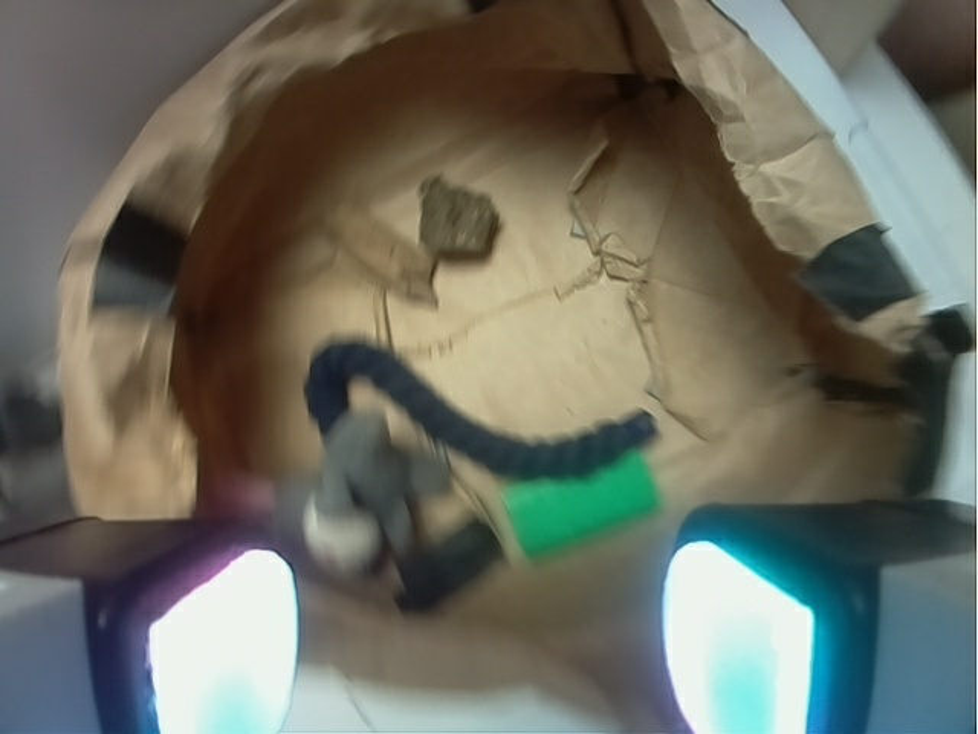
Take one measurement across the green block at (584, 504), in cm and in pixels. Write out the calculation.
True span ~ 6.1 cm
Endpoints: (510, 523), (655, 487)
Span in pixels = sqrt((655 - 510)**2 + (523 - 487)**2) = 149 px
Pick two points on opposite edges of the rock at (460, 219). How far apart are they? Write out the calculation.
True span ~ 3.6 cm
Endpoints: (419, 219), (498, 219)
Span in pixels = 498 - 419 = 79 px
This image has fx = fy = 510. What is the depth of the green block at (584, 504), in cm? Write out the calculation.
Distance from the camera = focal length * true span / span in pixels = 510 * 6.1 / 149 = 20.9 cm
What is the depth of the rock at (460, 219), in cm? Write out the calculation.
Distance from the camera = focal length * true span / span in pixels = 510 * 3.6 / 79 = 23.2 cm
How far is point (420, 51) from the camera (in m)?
0.195
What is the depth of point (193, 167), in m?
0.167
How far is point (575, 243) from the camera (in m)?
0.233
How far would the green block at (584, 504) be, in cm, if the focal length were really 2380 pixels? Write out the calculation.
Distance from the camera = focal length * true span / span in pixels = 2380 * 6.1 / 149 = 97.4 cm
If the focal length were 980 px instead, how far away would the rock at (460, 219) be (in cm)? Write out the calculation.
Distance from the camera = focal length * true span / span in pixels = 980 * 3.6 / 79 = 44.7 cm
